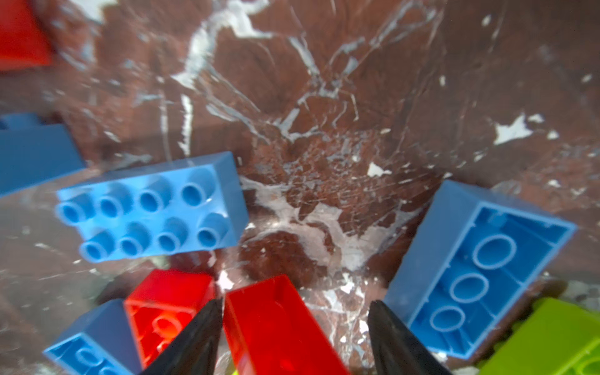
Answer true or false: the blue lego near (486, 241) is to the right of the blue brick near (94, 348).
true
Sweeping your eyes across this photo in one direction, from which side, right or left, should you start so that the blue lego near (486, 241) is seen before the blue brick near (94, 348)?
right
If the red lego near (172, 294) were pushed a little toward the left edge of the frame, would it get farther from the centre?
yes
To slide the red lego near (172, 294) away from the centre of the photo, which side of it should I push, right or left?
right
